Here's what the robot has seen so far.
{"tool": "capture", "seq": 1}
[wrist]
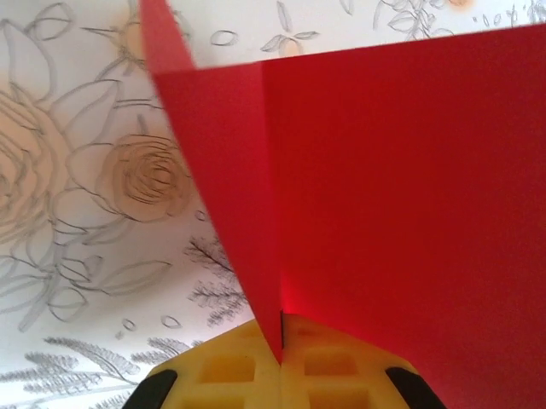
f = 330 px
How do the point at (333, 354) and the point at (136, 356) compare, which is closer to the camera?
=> The point at (333, 354).
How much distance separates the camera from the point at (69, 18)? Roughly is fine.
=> 82 mm.
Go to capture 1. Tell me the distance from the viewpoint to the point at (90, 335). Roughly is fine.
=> 98 mm.
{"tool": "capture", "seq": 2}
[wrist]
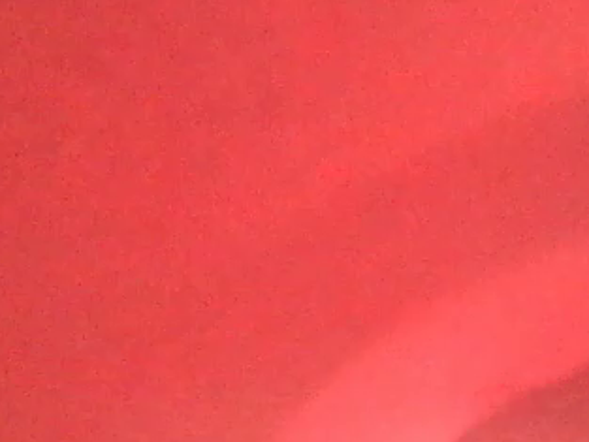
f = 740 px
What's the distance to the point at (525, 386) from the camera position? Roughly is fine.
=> 102 mm.
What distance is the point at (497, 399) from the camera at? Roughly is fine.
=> 103 mm.
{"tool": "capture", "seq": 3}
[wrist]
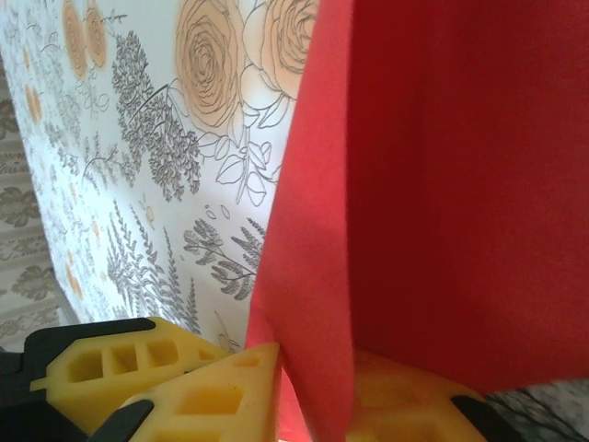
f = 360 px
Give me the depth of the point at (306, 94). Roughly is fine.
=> 68 mm.
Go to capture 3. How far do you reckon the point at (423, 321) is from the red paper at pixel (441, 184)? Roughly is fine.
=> 27 mm.
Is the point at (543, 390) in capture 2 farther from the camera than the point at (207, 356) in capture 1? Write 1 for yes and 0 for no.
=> 1
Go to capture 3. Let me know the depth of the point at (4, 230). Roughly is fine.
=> 576 mm.
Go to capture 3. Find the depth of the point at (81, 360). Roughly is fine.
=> 117 mm.
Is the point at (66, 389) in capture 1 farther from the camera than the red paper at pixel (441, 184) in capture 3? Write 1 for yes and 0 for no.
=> 1
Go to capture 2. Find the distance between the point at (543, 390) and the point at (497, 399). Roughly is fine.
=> 6 mm.
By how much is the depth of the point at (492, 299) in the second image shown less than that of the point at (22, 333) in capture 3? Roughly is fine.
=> 544 mm.
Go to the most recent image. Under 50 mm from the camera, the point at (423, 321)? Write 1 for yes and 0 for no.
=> 0
